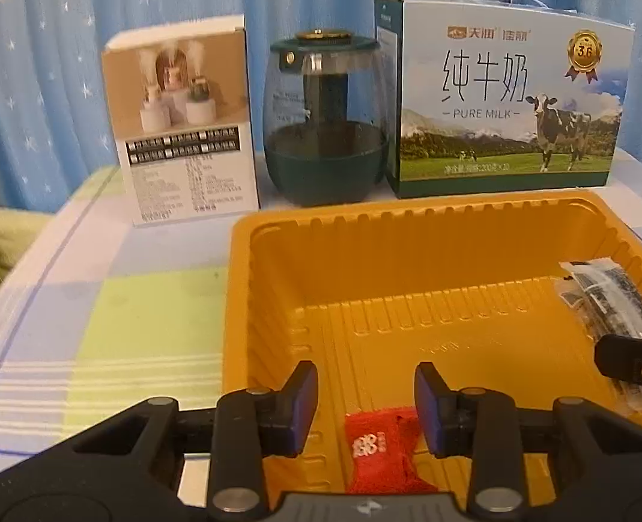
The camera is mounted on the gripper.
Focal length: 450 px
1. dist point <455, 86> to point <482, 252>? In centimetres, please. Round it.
18 centimetres
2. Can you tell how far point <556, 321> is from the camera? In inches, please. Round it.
11 inches
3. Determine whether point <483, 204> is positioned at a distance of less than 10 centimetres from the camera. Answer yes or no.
no
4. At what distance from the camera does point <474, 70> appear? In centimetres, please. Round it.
38 centimetres
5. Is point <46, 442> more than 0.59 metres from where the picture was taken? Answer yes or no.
no
